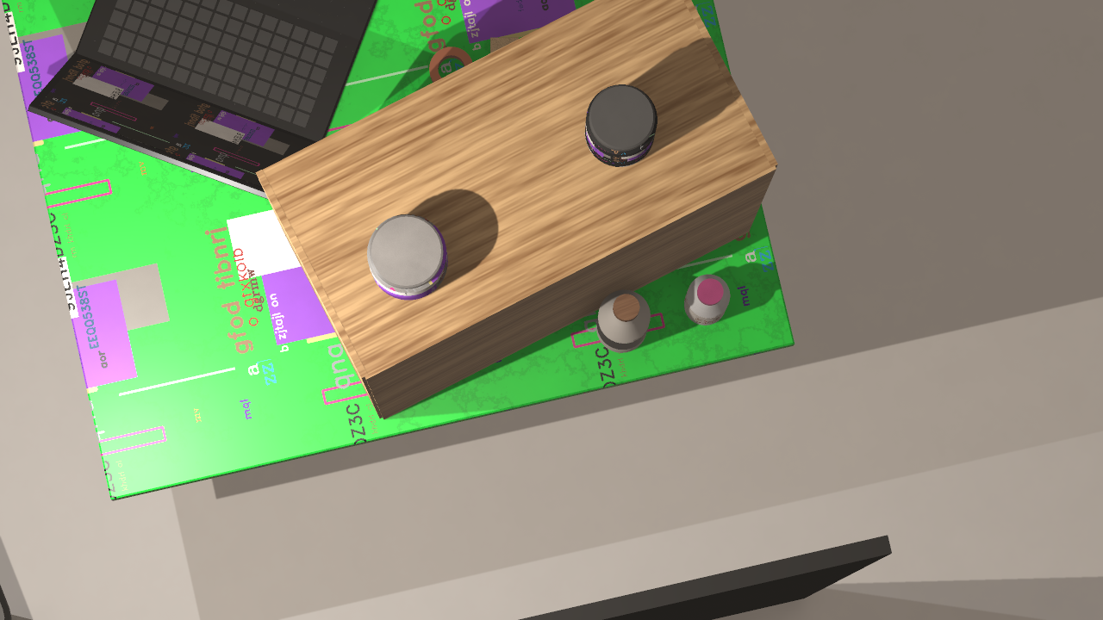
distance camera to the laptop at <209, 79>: 16.0 ft
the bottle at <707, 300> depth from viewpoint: 15.5 ft
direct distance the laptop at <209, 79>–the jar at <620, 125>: 2.7 ft
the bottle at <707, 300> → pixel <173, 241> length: 2.1 ft
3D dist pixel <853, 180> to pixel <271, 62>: 4.0 ft
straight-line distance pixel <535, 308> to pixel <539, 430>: 4.3 ft
